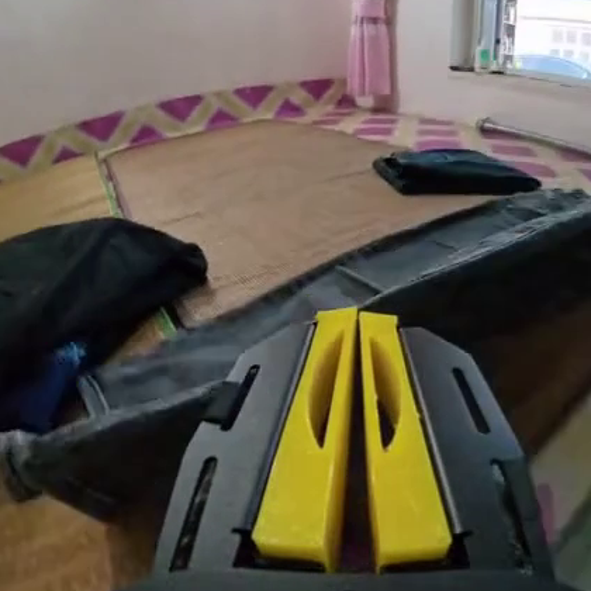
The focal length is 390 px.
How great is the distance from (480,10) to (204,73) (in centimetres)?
137.1

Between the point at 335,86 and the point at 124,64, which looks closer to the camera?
the point at 124,64

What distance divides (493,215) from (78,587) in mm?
803

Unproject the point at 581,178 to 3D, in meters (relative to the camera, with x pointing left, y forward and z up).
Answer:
(-0.881, 0.997, 0.383)

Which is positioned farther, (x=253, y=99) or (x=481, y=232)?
(x=253, y=99)

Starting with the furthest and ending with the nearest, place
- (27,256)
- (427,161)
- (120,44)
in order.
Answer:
(120,44) > (427,161) > (27,256)

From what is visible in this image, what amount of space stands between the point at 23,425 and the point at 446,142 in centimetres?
151.6

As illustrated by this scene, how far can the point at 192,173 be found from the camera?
1148 mm

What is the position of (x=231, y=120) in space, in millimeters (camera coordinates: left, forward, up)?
(360, 1996, 919)

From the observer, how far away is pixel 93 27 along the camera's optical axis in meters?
1.442

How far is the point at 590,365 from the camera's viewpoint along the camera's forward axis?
0.371m

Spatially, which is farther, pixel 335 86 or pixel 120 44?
pixel 335 86

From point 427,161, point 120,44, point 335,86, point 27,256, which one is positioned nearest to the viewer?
point 27,256

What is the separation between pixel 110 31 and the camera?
1.490 meters

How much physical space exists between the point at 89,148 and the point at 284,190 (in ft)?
4.289

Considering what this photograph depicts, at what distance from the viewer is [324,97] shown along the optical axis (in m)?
2.196

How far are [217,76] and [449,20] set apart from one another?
1.168 meters

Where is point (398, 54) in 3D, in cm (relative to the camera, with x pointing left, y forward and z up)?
(-50.7, 185.3, 130.0)

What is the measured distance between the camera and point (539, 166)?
1.098m

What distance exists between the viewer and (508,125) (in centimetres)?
149.5

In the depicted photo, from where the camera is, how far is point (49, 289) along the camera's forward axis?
39.6 cm

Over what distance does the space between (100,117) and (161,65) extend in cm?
37.1

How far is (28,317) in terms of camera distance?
1.171 ft
